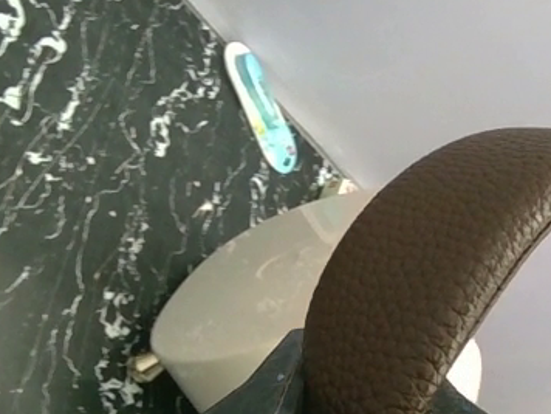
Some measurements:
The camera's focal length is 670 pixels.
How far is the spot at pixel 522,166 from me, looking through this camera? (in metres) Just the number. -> 0.107
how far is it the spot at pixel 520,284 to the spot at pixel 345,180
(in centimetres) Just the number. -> 32.5
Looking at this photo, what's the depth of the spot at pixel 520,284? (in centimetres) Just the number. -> 100.4
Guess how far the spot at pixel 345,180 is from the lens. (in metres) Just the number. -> 0.961
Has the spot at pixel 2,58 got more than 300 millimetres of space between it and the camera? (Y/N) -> Y
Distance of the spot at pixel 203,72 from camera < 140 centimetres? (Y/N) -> Y
